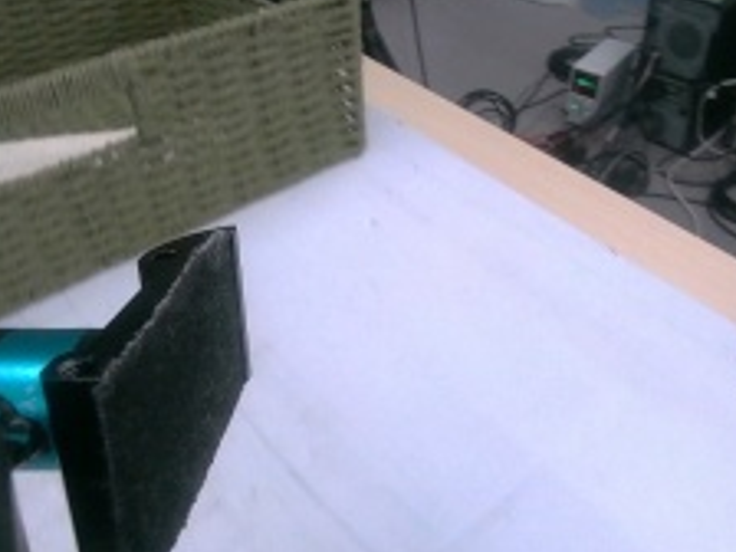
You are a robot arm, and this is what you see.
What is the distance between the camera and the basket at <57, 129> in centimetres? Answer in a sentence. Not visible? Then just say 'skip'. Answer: In this image, the depth of the basket at <57, 129> is roughly 37.3 cm.
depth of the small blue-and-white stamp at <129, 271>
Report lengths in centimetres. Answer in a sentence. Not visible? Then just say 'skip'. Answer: skip
